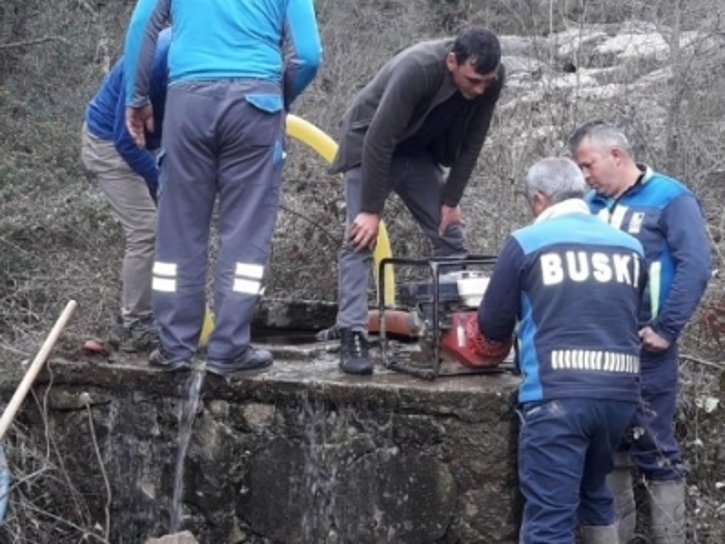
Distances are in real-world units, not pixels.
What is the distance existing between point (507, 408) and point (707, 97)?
6485mm

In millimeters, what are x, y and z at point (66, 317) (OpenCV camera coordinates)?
(-1347, 209, 5984)

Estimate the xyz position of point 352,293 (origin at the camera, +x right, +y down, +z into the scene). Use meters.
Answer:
(-0.05, 0.10, 6.01)

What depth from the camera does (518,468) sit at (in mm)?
5301

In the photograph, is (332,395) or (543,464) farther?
(332,395)

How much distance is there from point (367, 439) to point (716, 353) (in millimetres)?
2050

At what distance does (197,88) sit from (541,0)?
234 inches

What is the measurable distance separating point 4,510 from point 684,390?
10.5 feet

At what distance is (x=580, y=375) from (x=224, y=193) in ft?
6.32

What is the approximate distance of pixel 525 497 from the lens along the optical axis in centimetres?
506

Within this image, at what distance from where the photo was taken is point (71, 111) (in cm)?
1312

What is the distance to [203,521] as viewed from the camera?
19.5 ft

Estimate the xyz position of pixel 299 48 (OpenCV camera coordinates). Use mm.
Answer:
(-281, -1004, 5927)

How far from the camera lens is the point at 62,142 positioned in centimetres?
1116

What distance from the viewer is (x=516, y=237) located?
4837mm

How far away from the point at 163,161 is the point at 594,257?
208cm

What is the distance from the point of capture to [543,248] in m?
4.78

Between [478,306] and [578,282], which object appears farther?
[478,306]

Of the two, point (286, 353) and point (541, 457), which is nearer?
point (541, 457)

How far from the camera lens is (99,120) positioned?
6.25 meters

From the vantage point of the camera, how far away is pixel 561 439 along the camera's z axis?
4.72 metres
